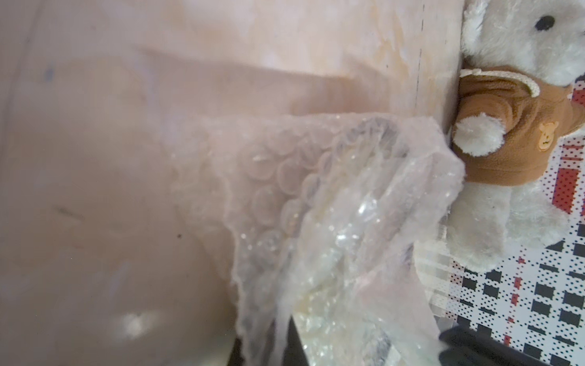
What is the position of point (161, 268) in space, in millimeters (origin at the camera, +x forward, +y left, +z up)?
(71, 37, -23)

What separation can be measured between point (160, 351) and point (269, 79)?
8.7 cm

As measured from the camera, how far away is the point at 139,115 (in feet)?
0.197

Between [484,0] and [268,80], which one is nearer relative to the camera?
[268,80]

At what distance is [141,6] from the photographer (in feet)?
0.187

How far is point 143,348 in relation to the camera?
71 mm

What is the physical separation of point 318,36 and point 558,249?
0.587 meters

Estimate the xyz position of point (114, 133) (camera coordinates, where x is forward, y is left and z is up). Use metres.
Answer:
(0.056, 0.041, 0.011)

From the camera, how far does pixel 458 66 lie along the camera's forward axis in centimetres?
33.2

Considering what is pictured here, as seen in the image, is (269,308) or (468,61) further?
(468,61)

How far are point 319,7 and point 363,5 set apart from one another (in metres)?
0.042

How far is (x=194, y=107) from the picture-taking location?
7.1 centimetres

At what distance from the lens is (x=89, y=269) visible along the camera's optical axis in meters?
0.057

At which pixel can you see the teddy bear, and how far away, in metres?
(522, 114), 0.313 metres

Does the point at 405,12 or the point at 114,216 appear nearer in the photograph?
the point at 114,216

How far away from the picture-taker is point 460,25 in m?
0.316

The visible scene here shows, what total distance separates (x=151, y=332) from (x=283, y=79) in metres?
0.088

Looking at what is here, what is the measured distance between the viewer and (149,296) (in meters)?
0.070
